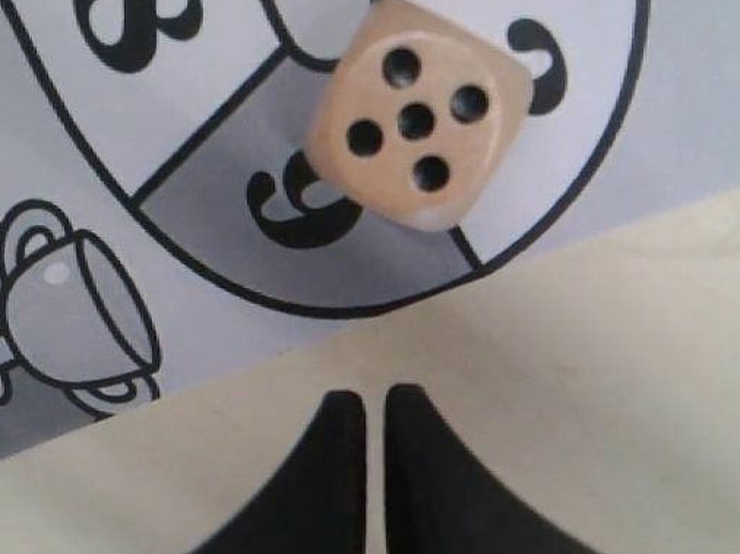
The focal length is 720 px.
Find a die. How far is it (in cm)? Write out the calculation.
Location: (423, 108)
Endpoints: (366, 207), (466, 31)
Size in the image = sqrt((466 - 366)^2 + (207 - 31)^2) = 202 px
Real size ≈ 3.0 cm
Distance = focal length * real size / size in the image = 720 * 3.0 / 202 = 10.7 cm
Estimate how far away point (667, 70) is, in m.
0.129
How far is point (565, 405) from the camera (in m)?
0.150
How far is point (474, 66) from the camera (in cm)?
10.5
